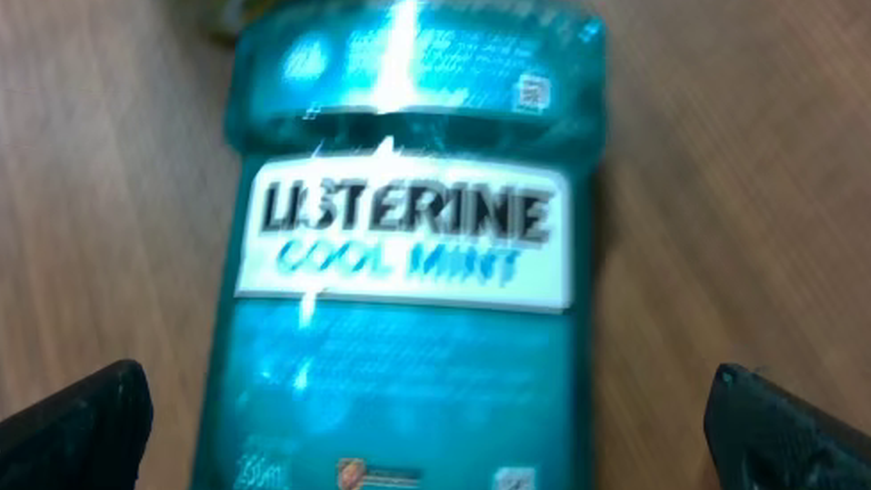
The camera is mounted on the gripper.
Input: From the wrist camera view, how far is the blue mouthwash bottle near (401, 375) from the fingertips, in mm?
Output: The gap from the gripper tips to the blue mouthwash bottle near (401, 375) is around 7 millimeters.
